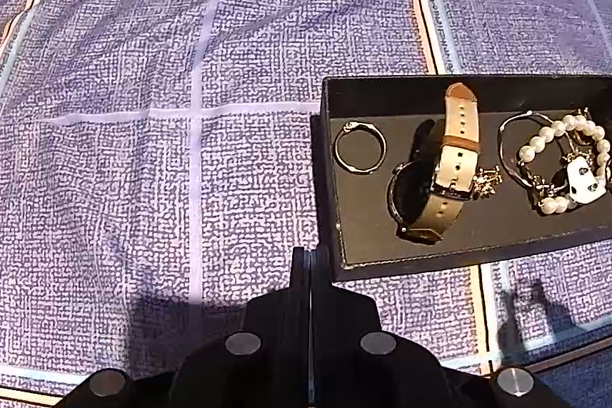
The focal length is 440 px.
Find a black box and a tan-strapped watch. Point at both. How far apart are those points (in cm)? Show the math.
Black box: pixel (493, 229), depth ≈ 22.8 cm
Tan-strapped watch: pixel (457, 138), depth ≈ 18.5 cm
Offset across the image ≈ 6.3 cm
Depth offset = 22.8 − 18.5 = 4.3 cm
Total distance = √(offset across the image² + depth offset²) = √(6.3² + 4.3²) = 7.6 cm
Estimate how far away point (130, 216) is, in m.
0.21
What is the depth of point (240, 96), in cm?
25.2
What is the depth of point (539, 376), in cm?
18.9
